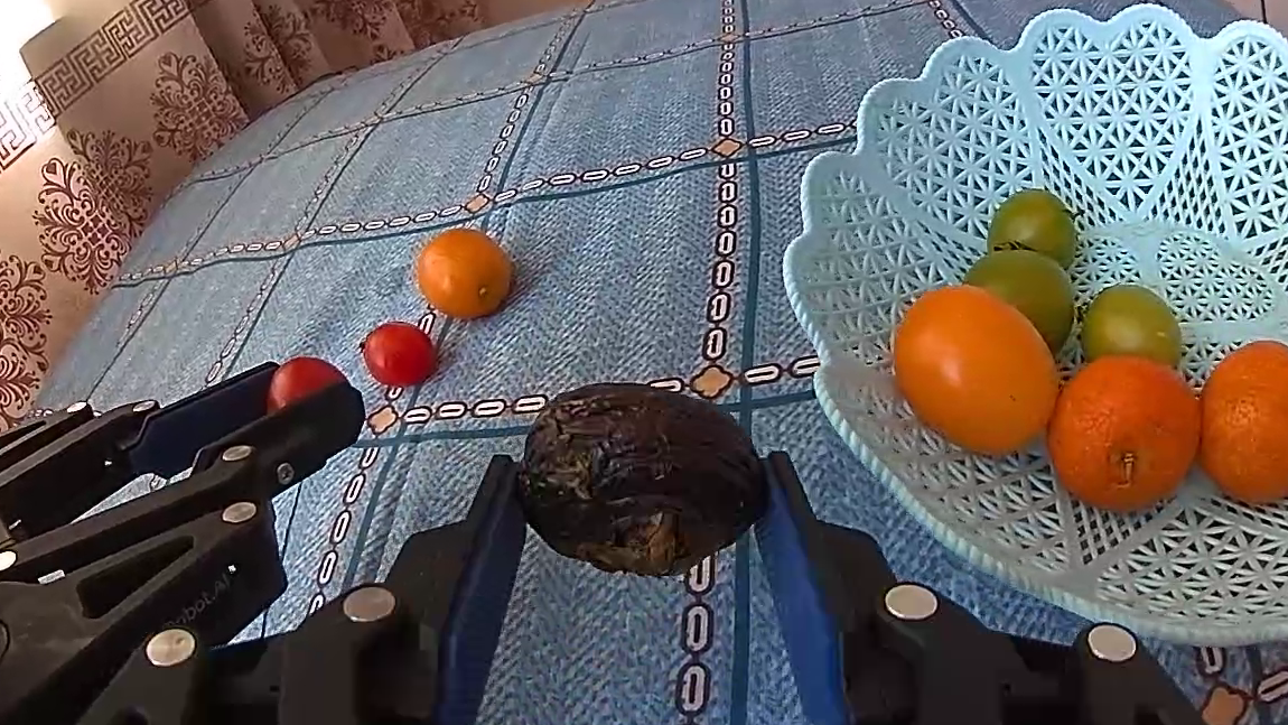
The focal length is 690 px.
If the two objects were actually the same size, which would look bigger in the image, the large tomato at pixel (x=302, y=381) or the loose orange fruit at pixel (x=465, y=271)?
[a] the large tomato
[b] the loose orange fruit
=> [a]
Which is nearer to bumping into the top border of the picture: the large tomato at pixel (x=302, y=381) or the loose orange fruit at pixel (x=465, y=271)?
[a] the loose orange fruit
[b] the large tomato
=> [a]
